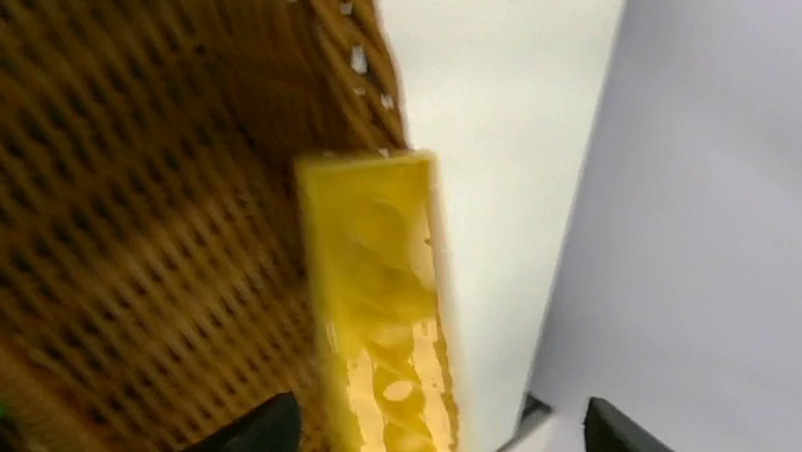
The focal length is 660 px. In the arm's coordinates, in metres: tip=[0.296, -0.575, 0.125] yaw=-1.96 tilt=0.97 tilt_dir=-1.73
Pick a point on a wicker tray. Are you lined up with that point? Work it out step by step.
Wicker tray: pixel (137, 73)
Where the gripper would land, going straight down: (387, 376)
Gap right in the image: about 0.005 m (measured in the arm's xy plane; from this camera angle, the point appears left of the landing spot)
Gap up in the image: about 0.053 m
Image right, in the arm's axes = (cos(yaw), sin(yaw)) = (cos(-1.96), sin(-1.96)) = (-0.379, -0.925)
Image up, in the arm's axes = (-sin(yaw), cos(yaw)) = (0.925, -0.379)
Move = gap right * image right + gap up * image up = 0.005 * (-0.379, -0.925) + 0.053 * (0.925, -0.379) = (0.047, -0.025) m
New position = tip + move = (0.296, -0.575) + (0.047, -0.025) = (0.343, -0.600) m
Length of the move = sqrt(0.047^2 + (-0.025)^2) = 0.053 m
Lined up (within 0.02 m)? 0.053 >= 0.02, so no
